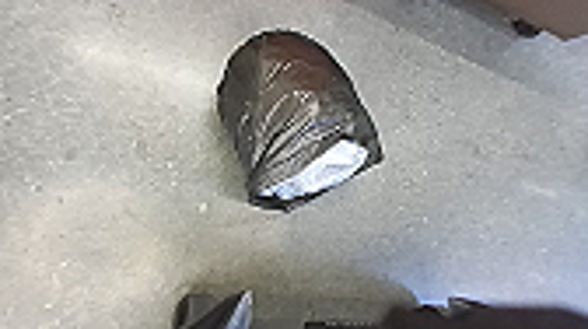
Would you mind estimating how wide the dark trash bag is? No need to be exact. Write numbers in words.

Nine inches.

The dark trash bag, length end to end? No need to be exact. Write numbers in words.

Thirteen inches.

